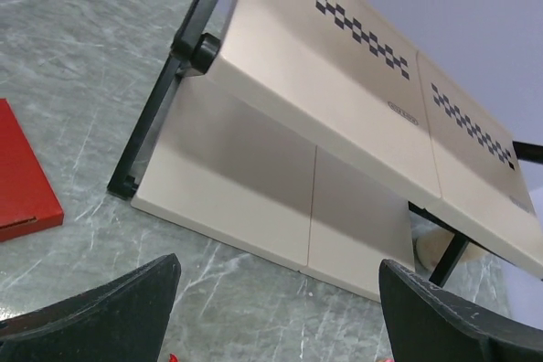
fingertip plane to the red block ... 12.5 centimetres
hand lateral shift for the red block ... Left 22.7 centimetres
